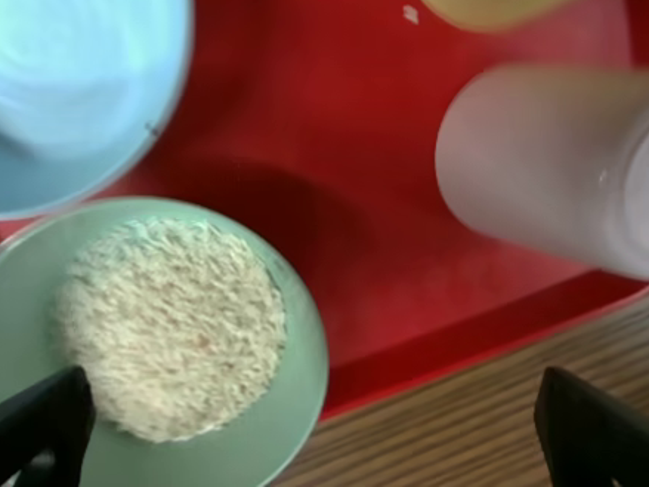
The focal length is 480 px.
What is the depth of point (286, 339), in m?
0.191
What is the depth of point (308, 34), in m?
0.185
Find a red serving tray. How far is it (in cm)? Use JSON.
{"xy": [296, 145], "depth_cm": 19.4}
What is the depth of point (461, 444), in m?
0.241
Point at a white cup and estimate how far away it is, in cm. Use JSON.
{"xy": [608, 168], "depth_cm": 12.1}
